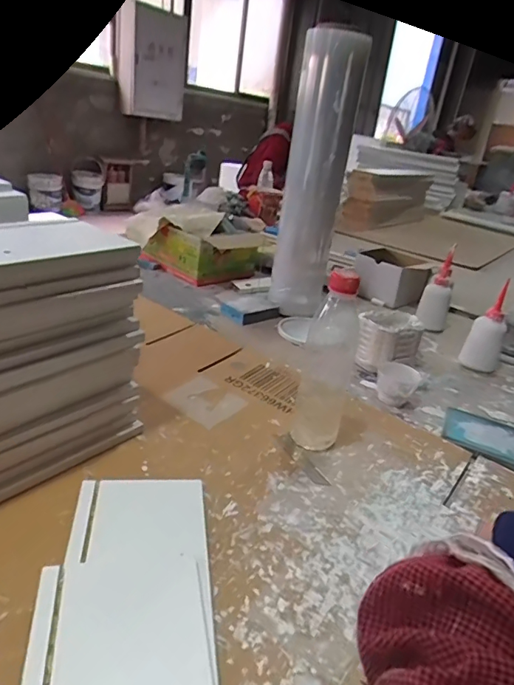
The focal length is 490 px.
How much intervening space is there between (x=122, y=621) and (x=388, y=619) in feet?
0.648

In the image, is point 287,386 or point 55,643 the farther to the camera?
point 287,386

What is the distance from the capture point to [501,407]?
0.776 m

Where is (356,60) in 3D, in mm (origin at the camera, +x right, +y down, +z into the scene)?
(159, -453, 781)

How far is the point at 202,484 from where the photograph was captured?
1.673 feet

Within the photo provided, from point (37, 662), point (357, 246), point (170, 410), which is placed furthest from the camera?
point (357, 246)

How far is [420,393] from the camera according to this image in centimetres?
78.3

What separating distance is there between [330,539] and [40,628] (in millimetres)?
264

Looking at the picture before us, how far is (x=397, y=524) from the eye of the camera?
510mm

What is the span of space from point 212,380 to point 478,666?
0.525m

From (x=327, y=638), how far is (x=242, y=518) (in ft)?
0.446

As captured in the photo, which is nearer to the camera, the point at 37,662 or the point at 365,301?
the point at 37,662

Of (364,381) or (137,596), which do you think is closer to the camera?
(137,596)

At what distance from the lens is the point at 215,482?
52.9cm

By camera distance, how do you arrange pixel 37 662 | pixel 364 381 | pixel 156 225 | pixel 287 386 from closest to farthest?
1. pixel 37 662
2. pixel 287 386
3. pixel 364 381
4. pixel 156 225

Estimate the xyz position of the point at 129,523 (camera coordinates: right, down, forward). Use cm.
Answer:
(-11.5, 16.4, 43.9)

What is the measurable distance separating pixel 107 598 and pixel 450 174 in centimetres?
257.7

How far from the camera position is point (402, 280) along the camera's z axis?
109.3 cm

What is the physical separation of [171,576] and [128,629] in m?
0.053

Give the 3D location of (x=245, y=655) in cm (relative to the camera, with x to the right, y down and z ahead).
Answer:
(-0.9, 23.7, 36.8)

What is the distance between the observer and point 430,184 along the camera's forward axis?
7.292 ft

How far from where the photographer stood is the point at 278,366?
77.3 centimetres

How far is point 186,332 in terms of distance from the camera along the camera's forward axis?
0.866m
